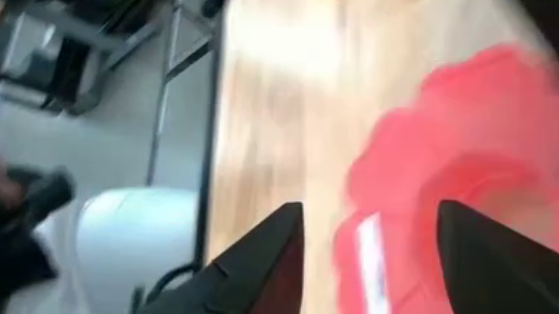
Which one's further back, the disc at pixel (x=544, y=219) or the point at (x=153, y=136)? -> The point at (x=153, y=136).
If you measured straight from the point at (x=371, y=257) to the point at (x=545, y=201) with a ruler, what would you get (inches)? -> 3.2 inches.
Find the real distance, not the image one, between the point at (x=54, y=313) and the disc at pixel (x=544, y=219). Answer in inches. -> 27.3 inches.
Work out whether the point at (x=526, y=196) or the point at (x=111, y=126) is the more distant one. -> The point at (x=111, y=126).
